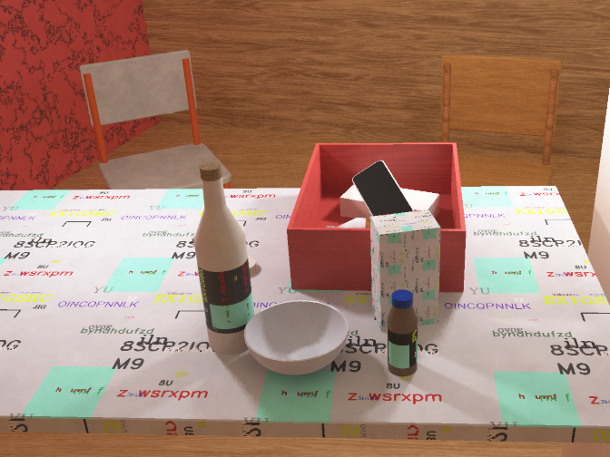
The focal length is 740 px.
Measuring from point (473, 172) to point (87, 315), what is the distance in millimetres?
1756

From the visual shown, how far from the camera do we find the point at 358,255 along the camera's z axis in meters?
1.262

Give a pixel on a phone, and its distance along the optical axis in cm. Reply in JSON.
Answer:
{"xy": [380, 190], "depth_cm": 140.5}

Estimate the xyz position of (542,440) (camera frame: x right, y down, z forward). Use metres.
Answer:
(0.319, 0.285, 0.983)

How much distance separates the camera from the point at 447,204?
1568 millimetres

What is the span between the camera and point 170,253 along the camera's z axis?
1459 mm

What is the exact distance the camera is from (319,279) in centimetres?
129.6

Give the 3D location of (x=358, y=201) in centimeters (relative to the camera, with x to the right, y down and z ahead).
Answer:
(10.9, -5.5, 151.3)

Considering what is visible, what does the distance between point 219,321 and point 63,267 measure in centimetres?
45.7

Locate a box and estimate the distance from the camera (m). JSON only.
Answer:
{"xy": [406, 263], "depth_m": 1.132}

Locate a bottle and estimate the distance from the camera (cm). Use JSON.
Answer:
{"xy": [402, 335], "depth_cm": 104.7}

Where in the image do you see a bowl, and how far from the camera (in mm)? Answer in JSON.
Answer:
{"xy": [296, 336], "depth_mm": 1174}

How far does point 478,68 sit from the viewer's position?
8.714 feet

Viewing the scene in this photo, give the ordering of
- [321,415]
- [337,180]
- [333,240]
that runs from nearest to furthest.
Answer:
[321,415] < [333,240] < [337,180]

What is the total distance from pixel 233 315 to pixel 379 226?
259mm

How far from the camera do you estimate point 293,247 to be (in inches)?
50.09

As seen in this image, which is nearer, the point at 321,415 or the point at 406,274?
the point at 321,415

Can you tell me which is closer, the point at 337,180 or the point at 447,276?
the point at 447,276

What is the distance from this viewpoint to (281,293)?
4.280 feet

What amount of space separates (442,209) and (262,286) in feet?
1.465

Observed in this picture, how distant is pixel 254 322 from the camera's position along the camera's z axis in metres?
1.148
